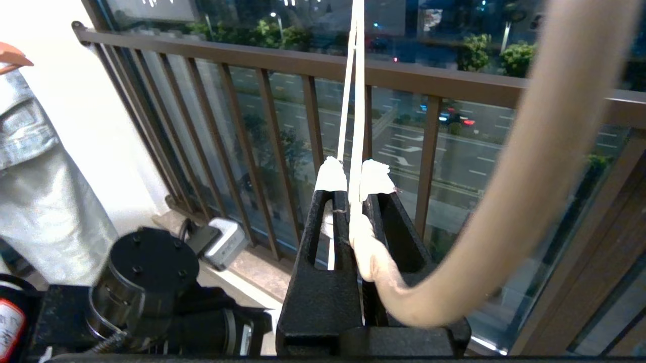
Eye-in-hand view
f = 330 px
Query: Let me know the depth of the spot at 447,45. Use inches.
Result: 19.4 inches
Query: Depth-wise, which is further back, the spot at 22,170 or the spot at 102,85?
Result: the spot at 102,85
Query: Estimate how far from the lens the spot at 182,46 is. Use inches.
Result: 31.2 inches
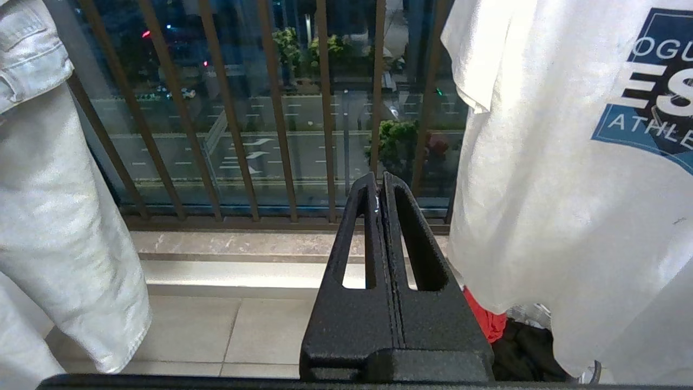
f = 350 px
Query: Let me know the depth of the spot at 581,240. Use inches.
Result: 18.4 inches
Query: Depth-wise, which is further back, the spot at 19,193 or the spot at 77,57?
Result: the spot at 77,57
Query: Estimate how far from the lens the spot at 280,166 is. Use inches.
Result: 41.9 inches
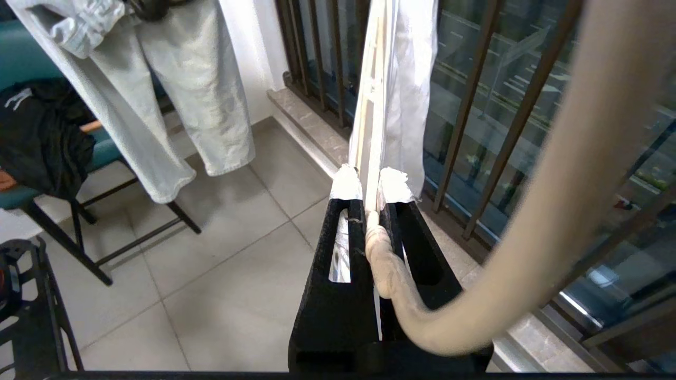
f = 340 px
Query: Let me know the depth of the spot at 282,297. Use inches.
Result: 50.1 inches
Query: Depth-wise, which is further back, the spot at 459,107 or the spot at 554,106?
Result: the spot at 459,107
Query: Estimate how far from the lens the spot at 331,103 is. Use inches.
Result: 53.9 inches
